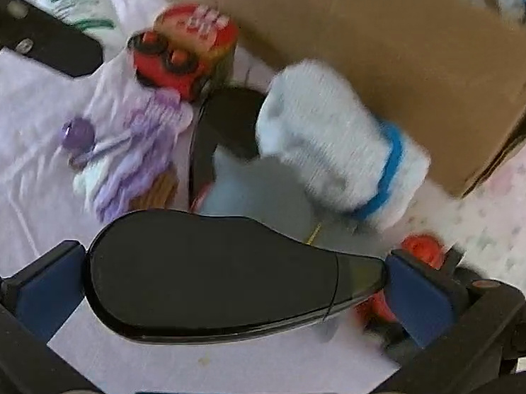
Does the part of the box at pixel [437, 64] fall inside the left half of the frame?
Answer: no
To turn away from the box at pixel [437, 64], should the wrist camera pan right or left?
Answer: left
